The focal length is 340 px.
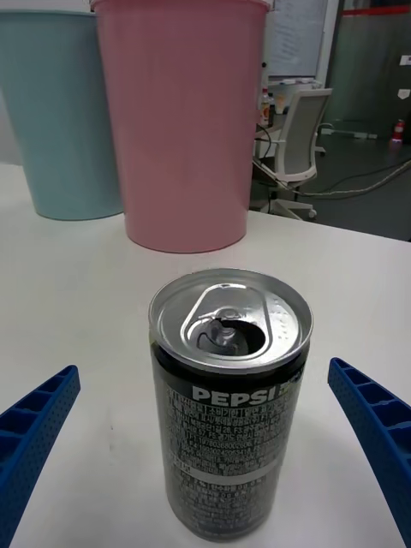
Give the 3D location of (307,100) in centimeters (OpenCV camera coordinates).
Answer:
(63.4, -106.1, 200.6)

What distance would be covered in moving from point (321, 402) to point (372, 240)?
261mm

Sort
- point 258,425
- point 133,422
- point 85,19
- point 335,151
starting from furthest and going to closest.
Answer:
1. point 335,151
2. point 85,19
3. point 133,422
4. point 258,425

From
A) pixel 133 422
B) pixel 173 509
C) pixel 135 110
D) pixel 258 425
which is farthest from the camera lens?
pixel 135 110

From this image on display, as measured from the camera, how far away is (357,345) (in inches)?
9.51

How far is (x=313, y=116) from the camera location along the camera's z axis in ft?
7.100

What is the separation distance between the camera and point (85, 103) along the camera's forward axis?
14.79 inches

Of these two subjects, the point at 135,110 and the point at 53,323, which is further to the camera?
the point at 135,110

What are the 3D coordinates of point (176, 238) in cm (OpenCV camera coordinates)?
(-2.7, -4.0, 35.5)

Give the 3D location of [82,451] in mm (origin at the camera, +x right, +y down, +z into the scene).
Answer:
(-62, 91, 172)

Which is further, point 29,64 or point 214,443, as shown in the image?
point 29,64

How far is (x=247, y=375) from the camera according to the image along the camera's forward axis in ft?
0.293

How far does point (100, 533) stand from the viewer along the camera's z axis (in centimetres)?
14.1

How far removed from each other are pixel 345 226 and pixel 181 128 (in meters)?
2.577

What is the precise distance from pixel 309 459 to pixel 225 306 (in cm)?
11.0

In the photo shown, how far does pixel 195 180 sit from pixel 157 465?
0.805 ft

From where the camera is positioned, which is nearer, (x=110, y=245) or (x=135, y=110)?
(x=135, y=110)

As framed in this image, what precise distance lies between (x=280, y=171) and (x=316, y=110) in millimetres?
448

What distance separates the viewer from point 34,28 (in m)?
0.330

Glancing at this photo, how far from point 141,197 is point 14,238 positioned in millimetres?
174

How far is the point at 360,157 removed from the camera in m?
4.611

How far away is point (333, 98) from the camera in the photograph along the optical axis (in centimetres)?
611.6

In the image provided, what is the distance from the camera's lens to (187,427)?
0.339ft
